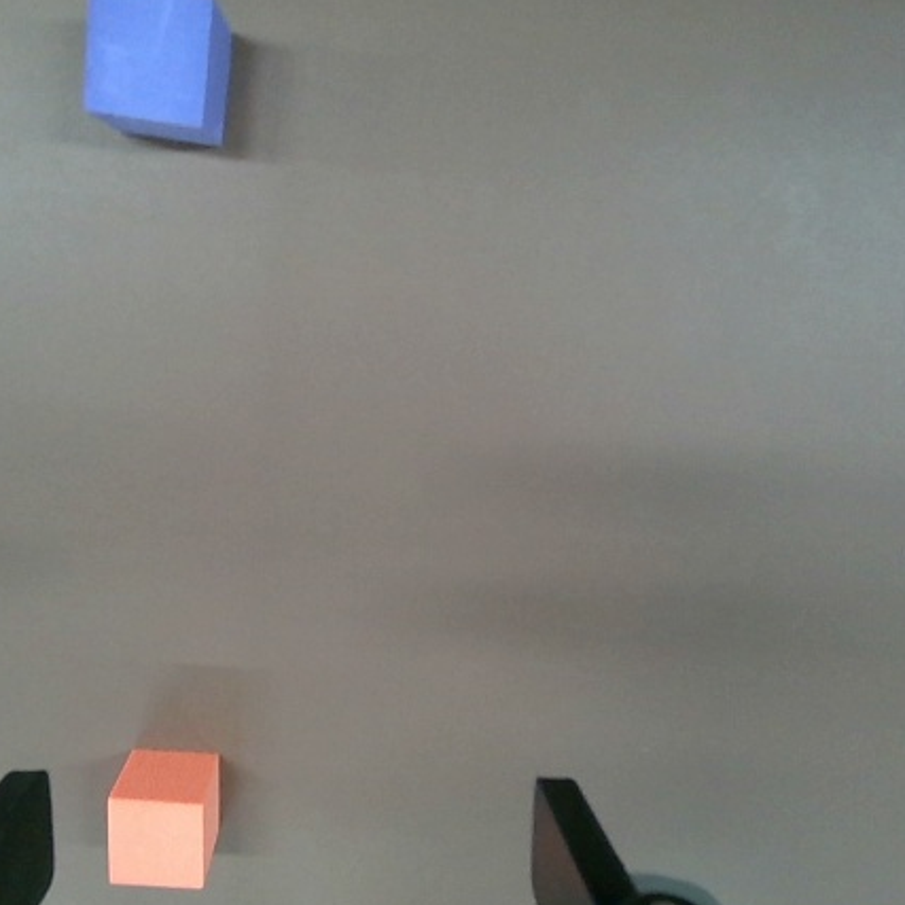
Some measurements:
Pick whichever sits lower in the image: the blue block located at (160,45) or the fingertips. The fingertips.
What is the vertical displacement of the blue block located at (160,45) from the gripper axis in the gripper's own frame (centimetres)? Up: 25.1 cm.
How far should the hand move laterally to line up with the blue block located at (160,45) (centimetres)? Left: 8.2 cm.
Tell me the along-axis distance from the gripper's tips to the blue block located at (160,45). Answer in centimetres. Roughly 26.6 cm.
